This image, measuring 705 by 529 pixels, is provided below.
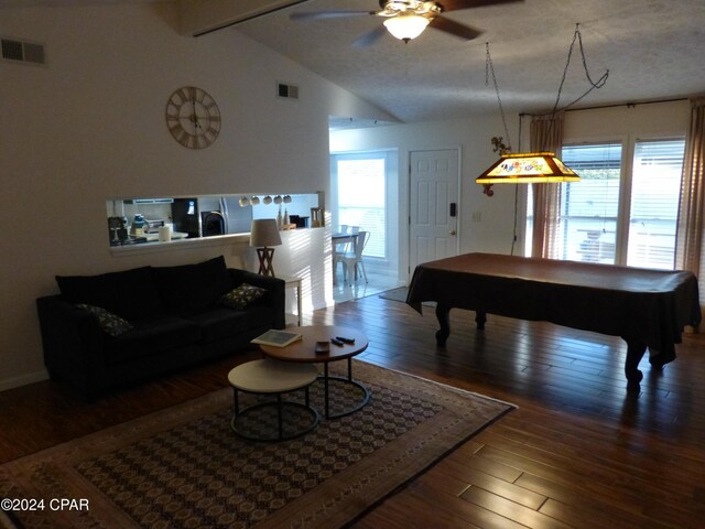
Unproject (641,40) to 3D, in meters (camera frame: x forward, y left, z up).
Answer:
(4.21, -2.37, 1.84)

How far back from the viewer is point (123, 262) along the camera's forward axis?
461 cm

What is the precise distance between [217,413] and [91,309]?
1.29 m

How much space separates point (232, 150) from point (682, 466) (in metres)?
4.58

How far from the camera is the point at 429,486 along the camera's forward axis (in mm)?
2668

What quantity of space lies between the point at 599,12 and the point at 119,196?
414cm

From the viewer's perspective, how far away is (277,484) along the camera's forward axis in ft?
8.77

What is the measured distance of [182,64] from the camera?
485cm

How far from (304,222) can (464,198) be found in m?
2.29

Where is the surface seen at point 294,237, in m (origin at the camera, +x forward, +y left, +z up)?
(6.10, 0.69, 0.32)

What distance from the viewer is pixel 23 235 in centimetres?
396

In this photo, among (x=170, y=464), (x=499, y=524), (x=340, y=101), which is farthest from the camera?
(x=340, y=101)

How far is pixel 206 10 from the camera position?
4.48m

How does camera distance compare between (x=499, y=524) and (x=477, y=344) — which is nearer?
(x=499, y=524)

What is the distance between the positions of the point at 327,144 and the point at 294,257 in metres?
1.45

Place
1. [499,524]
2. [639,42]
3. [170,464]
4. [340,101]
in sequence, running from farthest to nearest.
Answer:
[340,101] > [639,42] > [170,464] > [499,524]

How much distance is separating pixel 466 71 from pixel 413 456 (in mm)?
4024

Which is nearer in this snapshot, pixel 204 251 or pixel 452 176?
pixel 204 251

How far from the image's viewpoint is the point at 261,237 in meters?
5.36

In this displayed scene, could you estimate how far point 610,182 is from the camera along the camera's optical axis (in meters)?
5.82

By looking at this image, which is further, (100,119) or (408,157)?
(408,157)

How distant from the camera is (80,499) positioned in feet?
8.45

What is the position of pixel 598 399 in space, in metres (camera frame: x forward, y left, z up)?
(3.70, -1.77, -0.97)
